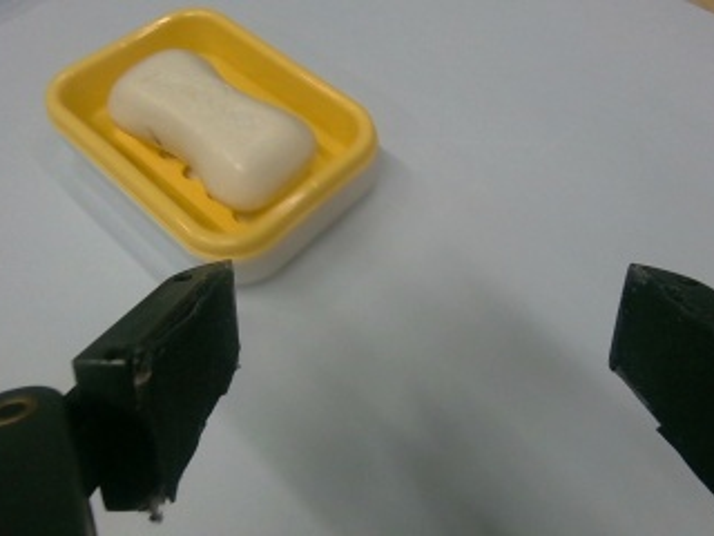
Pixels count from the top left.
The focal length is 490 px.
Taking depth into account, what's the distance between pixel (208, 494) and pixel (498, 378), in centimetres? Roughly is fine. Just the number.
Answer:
11
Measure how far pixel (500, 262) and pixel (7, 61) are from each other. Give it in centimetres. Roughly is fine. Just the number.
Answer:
28
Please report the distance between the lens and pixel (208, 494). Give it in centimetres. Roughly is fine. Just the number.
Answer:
17
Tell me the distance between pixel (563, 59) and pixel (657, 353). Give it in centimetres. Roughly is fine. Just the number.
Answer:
26
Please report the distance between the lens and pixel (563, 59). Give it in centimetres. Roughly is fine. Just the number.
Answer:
28
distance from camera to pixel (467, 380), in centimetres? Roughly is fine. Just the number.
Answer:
19
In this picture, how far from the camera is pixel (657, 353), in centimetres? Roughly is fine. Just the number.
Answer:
8
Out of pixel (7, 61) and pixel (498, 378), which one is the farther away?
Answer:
pixel (7, 61)
